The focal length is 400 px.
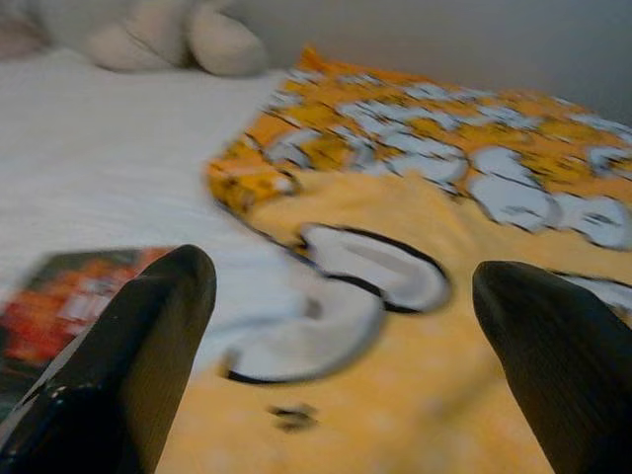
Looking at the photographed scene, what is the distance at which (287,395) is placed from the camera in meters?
0.231

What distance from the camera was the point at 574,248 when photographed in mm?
405

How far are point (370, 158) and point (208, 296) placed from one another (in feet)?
1.708

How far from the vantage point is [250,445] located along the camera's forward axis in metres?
0.209

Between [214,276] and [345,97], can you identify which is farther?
[345,97]

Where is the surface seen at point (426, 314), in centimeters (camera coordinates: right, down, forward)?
(6.7, 5.0, 24.8)

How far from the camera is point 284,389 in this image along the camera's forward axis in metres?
0.234

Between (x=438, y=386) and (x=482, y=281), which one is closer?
(x=482, y=281)

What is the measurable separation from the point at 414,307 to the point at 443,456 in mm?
84

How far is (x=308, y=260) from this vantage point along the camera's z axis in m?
0.368

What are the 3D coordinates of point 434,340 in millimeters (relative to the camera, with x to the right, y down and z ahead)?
(68, 62, 235)

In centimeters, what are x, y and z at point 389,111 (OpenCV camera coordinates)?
(15.0, -25.6, 83.0)

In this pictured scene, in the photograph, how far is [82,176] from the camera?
507 millimetres

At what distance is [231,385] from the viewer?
241mm

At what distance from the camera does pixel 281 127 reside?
26.69 inches

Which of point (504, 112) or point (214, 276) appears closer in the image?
point (214, 276)

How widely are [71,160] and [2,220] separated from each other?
0.165 metres

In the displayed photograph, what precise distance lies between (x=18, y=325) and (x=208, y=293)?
0.853 ft

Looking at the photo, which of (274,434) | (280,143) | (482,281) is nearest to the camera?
(482,281)

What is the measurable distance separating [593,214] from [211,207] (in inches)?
17.53

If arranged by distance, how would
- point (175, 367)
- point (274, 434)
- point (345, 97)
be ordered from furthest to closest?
point (345, 97)
point (274, 434)
point (175, 367)

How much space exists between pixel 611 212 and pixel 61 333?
0.573 meters

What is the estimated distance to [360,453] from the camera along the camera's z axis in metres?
0.198
